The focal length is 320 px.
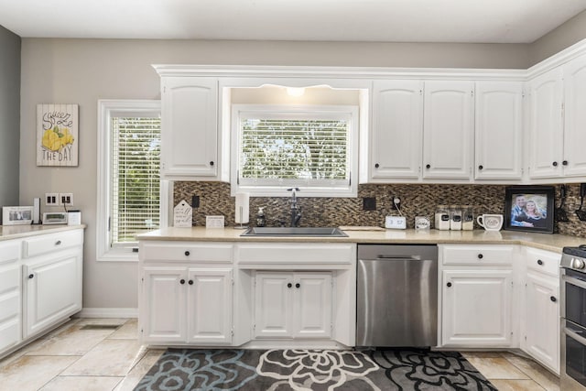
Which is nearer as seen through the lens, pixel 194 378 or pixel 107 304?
pixel 194 378

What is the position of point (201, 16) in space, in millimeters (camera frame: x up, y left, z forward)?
(1483, 757, 2627)

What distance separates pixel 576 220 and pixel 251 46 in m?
3.12

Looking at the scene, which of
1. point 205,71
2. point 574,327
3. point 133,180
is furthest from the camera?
point 133,180

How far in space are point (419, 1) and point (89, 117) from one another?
9.96ft

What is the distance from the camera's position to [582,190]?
2439 millimetres

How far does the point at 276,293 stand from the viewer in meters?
2.39

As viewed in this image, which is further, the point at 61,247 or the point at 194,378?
the point at 61,247

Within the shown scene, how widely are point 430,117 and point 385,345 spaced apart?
72.2 inches

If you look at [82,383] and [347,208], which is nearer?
[82,383]

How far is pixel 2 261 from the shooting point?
213 cm

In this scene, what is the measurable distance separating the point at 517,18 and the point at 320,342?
306 cm

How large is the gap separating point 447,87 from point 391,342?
208 cm

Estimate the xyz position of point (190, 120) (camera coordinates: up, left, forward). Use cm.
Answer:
(62, 84, 261)

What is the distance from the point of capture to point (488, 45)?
3.00 m

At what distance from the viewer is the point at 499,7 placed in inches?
96.6

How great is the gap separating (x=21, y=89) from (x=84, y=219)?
4.45 ft

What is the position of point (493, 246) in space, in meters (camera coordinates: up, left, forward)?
(-0.38, -1.46, 2.31)

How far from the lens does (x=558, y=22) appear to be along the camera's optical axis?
2.65 metres

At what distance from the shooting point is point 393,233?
101 inches

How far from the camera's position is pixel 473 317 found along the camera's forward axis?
2320 millimetres

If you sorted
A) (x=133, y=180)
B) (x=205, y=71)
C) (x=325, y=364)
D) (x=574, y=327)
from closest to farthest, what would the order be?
1. (x=574, y=327)
2. (x=325, y=364)
3. (x=205, y=71)
4. (x=133, y=180)

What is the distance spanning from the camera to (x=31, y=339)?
2467mm
